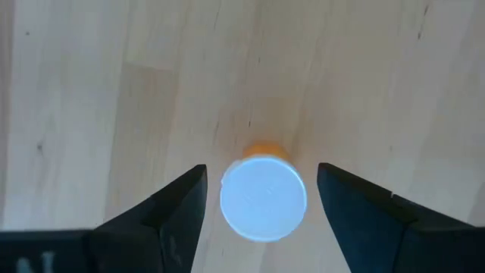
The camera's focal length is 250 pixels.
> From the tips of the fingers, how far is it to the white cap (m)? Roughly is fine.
0.02 m
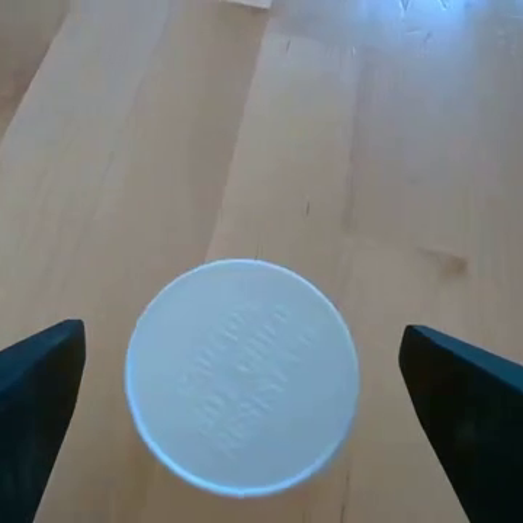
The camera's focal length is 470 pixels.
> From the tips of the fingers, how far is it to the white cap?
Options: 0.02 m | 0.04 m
0.02 m
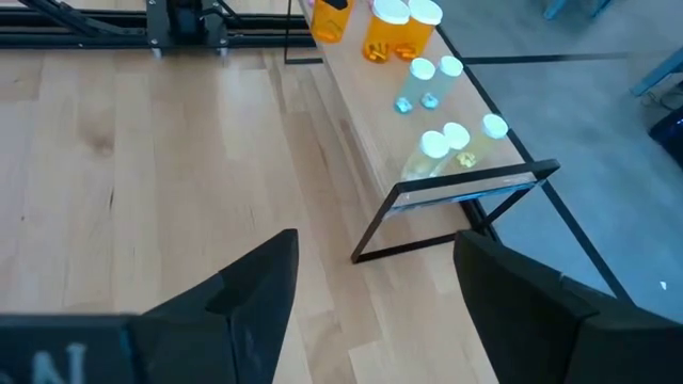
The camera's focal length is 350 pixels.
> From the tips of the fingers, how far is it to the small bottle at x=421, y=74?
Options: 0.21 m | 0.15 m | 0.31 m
0.31 m
